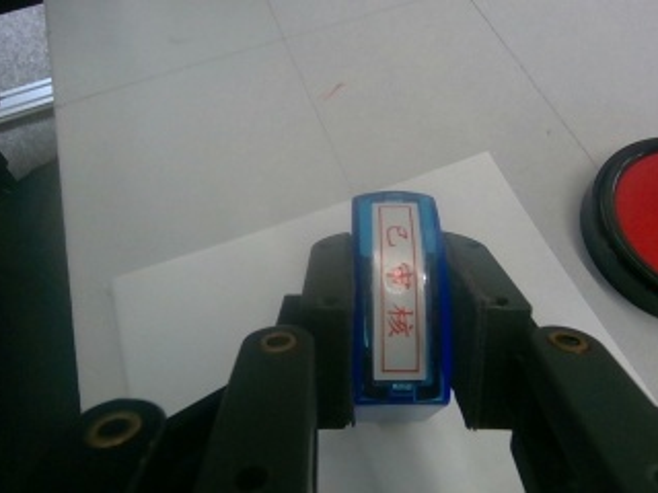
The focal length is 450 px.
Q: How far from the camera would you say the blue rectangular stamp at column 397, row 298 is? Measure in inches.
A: Close to 3.2 inches.
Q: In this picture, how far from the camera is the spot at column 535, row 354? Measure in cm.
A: Approximately 6.5 centimeters.
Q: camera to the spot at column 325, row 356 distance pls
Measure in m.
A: 0.073 meters.
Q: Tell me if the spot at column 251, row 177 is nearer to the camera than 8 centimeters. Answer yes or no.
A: no
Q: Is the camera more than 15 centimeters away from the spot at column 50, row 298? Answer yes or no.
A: yes
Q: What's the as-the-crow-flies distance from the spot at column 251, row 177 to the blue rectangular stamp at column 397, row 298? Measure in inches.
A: That's roughly 4.4 inches.
